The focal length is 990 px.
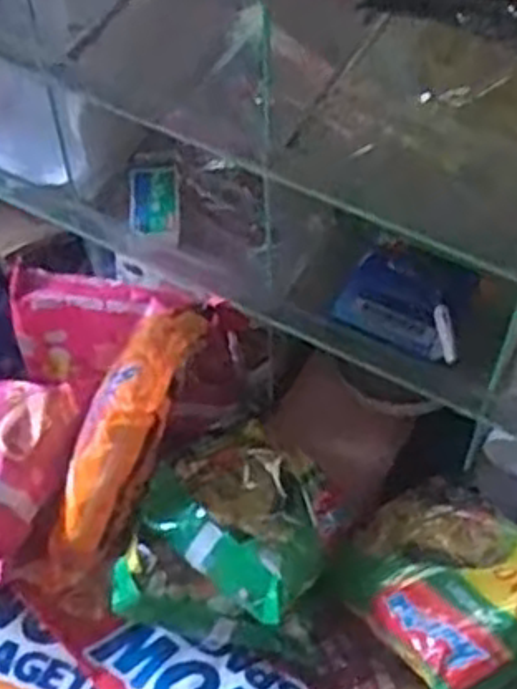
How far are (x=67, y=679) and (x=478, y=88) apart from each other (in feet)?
1.255

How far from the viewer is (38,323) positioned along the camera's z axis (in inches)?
22.64

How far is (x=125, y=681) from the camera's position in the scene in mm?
508

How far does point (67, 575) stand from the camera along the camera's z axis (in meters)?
0.537

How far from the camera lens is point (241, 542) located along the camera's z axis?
49.6 cm

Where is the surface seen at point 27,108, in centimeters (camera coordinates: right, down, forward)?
(-13.6, -14.0, 58.3)

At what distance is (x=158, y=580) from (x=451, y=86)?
12.22 inches

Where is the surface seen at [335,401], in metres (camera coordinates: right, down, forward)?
(0.052, 0.038, 0.673)

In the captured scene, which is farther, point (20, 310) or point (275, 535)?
point (20, 310)

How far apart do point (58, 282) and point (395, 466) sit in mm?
230

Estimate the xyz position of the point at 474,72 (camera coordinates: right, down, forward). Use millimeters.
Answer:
(121, -152, 540)

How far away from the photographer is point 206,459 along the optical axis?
0.544 m

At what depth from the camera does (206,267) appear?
1.935 ft

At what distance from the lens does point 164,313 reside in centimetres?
54.8

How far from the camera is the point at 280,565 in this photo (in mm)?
497

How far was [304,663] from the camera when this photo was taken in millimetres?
512

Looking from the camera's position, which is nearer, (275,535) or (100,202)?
(275,535)

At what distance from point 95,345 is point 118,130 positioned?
0.419 ft

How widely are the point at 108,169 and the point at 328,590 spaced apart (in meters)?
0.277
